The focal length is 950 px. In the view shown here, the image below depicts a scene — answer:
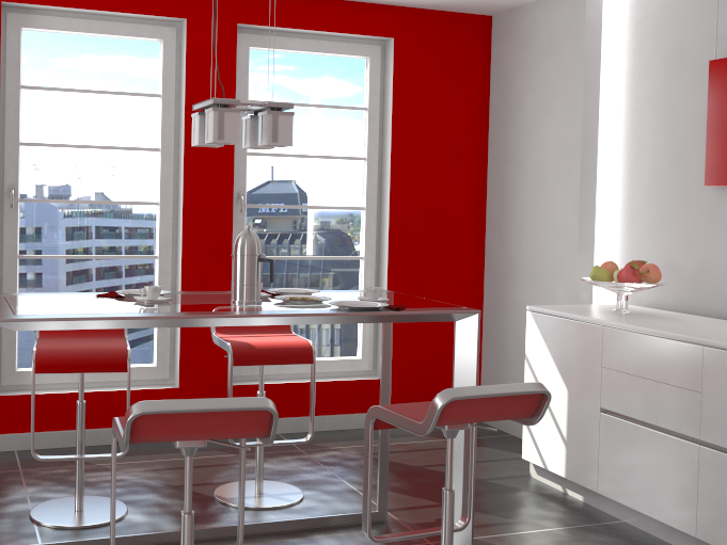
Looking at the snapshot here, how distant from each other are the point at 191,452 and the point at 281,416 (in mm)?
3041

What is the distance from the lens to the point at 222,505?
4284 millimetres

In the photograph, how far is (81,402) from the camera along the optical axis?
4041 millimetres

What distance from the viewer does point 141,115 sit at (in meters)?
5.30

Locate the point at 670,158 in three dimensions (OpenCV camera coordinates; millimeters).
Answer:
(1562, -585, 4928)

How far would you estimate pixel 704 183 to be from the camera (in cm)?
473

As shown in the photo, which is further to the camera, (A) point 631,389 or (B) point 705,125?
(B) point 705,125

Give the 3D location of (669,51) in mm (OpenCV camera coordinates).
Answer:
(1562, -1132, 4920)

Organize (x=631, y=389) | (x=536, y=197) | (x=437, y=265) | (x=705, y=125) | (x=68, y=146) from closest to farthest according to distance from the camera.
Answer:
(x=631, y=389) < (x=705, y=125) < (x=68, y=146) < (x=536, y=197) < (x=437, y=265)

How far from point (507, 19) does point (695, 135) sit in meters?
1.61

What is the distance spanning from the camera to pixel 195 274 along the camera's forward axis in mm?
5380

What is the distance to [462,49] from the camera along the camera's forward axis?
19.6ft

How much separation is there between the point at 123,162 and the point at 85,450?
1611mm

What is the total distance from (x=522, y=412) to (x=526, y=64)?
330 cm

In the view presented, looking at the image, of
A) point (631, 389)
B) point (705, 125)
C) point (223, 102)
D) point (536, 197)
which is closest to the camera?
point (223, 102)

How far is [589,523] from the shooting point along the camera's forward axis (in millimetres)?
4280

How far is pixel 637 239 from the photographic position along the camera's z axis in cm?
516

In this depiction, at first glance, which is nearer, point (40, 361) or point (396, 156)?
point (40, 361)

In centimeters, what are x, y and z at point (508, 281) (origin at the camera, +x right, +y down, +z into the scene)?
(89, 5, 591)

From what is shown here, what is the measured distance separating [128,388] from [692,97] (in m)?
3.06

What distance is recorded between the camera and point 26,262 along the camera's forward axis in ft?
16.8

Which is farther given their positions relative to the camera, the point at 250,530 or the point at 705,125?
the point at 705,125

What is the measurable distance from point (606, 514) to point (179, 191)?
111 inches
